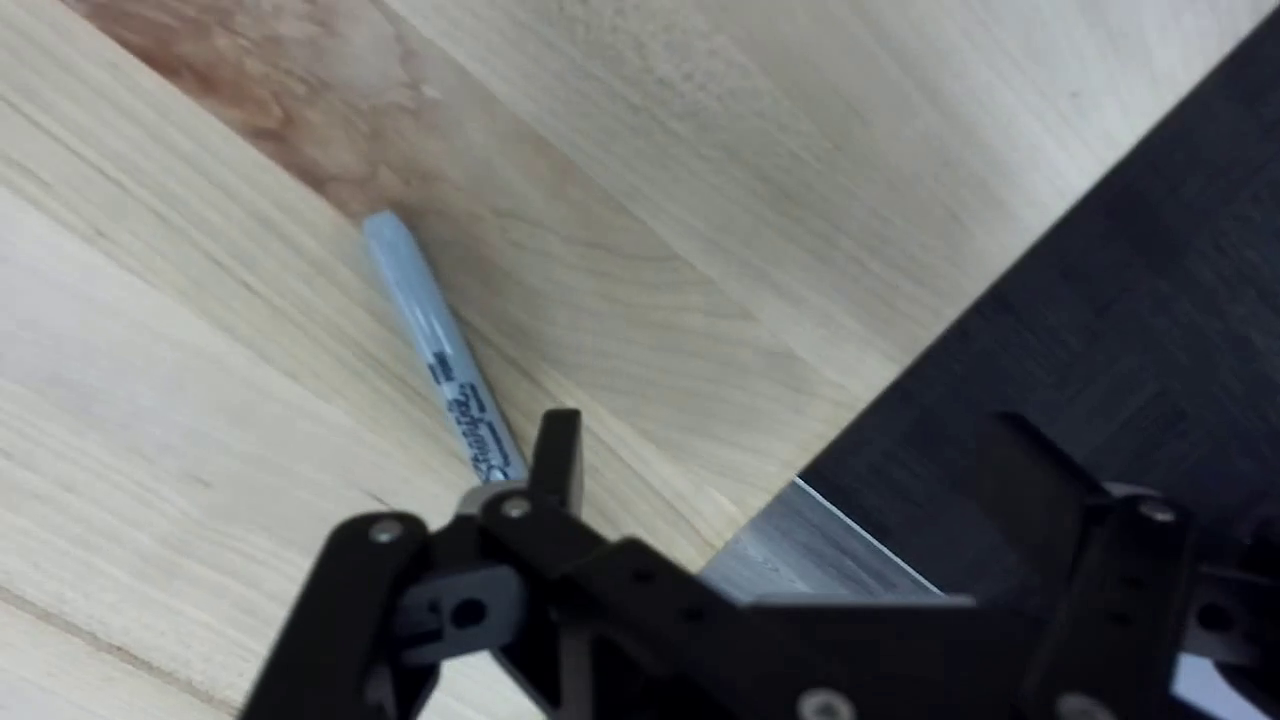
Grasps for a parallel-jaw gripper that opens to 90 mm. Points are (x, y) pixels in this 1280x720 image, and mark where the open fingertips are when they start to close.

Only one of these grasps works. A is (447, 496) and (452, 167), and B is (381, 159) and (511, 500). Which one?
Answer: B

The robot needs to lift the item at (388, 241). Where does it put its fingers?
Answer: [[385, 369], [512, 323]]

